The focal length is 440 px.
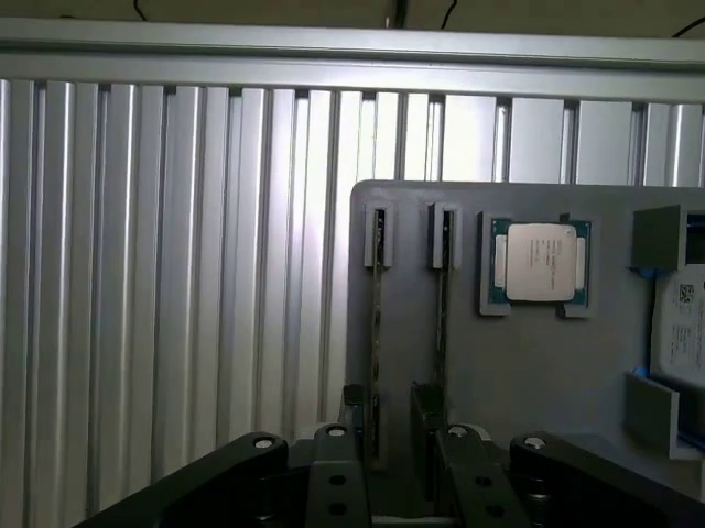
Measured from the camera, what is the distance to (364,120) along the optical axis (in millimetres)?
258

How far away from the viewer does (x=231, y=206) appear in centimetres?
26.0

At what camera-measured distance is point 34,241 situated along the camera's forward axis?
0.264 meters

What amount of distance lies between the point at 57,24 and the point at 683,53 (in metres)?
0.369

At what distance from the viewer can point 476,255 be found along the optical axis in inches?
9.73

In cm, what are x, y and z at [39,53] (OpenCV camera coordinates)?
(-19.1, -13.2, 26.3)

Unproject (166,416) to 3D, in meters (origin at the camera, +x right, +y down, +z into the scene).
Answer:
(-0.112, 0.090, 0.262)

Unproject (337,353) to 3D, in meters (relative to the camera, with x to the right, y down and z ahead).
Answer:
(-0.008, 0.050, 0.259)

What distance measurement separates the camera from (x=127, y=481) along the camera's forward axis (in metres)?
0.263

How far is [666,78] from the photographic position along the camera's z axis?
25.1 centimetres

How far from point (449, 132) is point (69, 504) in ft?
1.062

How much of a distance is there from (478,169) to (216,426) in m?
0.219

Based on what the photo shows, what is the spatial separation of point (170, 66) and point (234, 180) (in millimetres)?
80

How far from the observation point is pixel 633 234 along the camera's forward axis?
0.796 feet

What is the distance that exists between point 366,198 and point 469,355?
0.109m

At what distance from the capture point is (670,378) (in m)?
0.226

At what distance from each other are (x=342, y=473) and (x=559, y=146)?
0.235 metres

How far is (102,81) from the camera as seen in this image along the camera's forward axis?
262 mm
